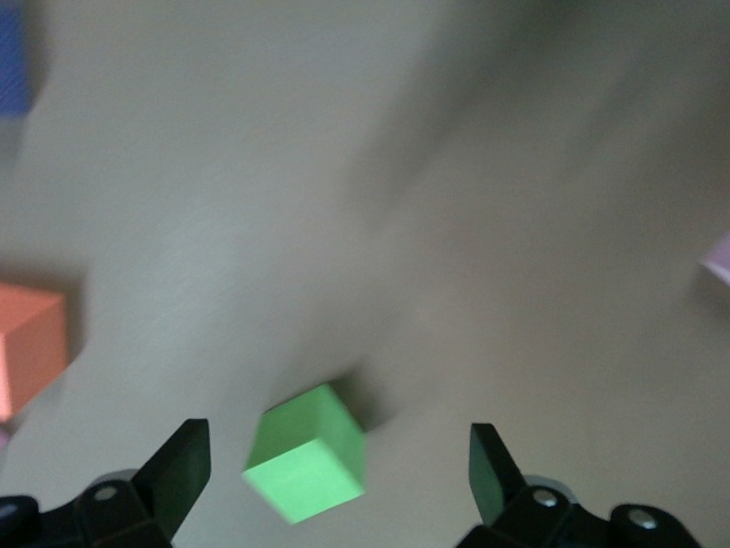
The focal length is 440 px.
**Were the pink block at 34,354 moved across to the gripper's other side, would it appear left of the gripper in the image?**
no

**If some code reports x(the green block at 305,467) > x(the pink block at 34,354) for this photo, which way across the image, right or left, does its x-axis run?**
right

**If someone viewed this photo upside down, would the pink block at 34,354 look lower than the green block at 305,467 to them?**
yes

